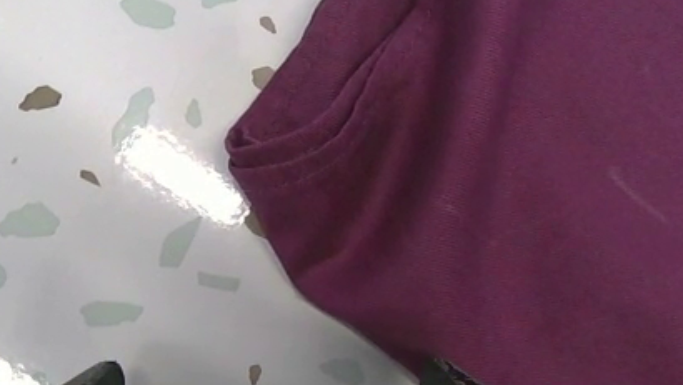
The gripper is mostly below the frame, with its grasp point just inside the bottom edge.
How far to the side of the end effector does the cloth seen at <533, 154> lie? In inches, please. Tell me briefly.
Probably 2.6 inches to the right.
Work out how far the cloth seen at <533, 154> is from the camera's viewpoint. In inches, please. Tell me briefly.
Roughly 6.4 inches.
